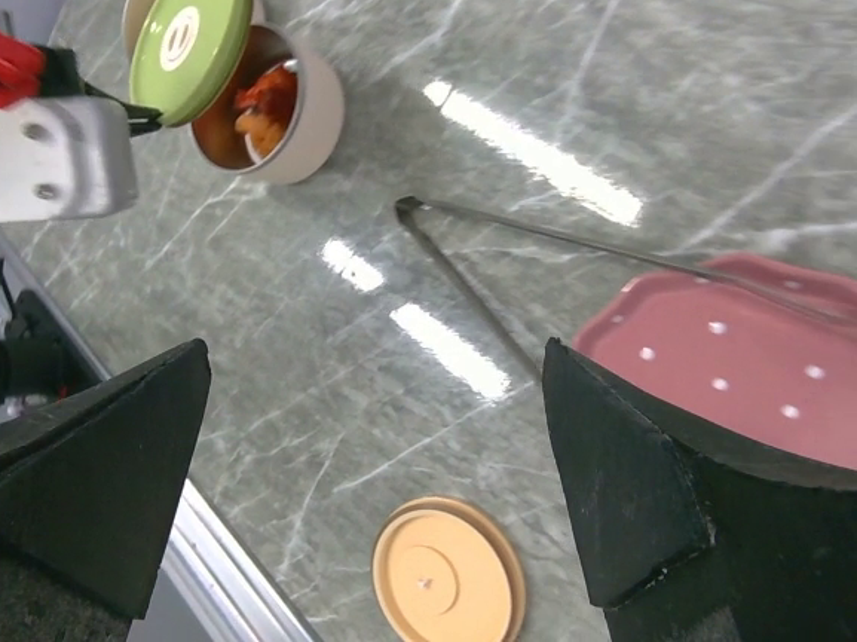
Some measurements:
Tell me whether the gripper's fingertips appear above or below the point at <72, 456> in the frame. above
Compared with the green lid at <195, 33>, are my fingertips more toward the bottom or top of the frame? bottom
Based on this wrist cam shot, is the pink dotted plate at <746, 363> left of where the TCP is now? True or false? false
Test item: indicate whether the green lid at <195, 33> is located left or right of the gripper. left
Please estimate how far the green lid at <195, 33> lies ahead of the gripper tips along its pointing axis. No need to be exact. 10 inches
